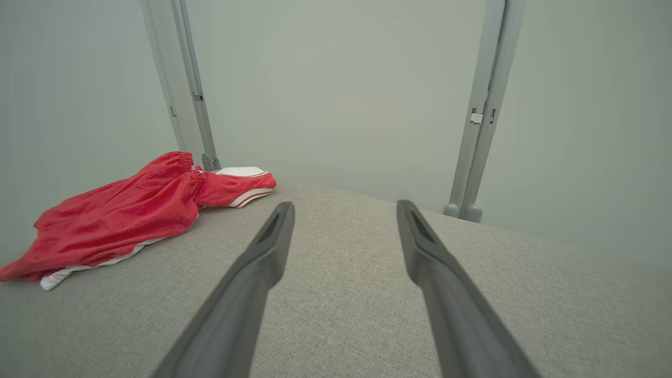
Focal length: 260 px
Prompt: Which is further off, the spot at (319, 361) or the spot at (500, 122)?
Response: Between the spot at (319, 361) and the spot at (500, 122), the object deeper in the scene is the spot at (500, 122).

Prompt: What's farther from the viewpoint: the spot at (336, 252) or the spot at (480, 74)?
Response: Depth comparison of the spot at (336, 252) and the spot at (480, 74): the farther is the spot at (480, 74).

Prompt: Please give distance of the spot at (230, 206) from the spot at (336, 252). Round it.
Response: Straight-line distance, the spot at (230, 206) to the spot at (336, 252): 21 centimeters.

Prompt: What depth does the camera see the spot at (230, 206) at? Round it.
Response: The depth at the spot at (230, 206) is 43 centimeters.

Prompt: how far is the spot at (319, 361) from the spot at (203, 40) in real life
Round it.
Response: The vector from the spot at (203, 40) to the spot at (319, 361) has a length of 103 centimeters.

Prompt: What is the depth value of the spot at (203, 40)? Round it.
Response: The photo places the spot at (203, 40) at a depth of 87 centimeters.

Prompt: Can you tell how far the spot at (155, 20) is from the camera? Round it.
Response: The distance between the lens and the spot at (155, 20) is 79 centimeters.

Prompt: Determine the distance from the spot at (480, 74) to the spot at (500, 122). Round it.
Response: The spot at (480, 74) and the spot at (500, 122) are 12 centimeters apart.

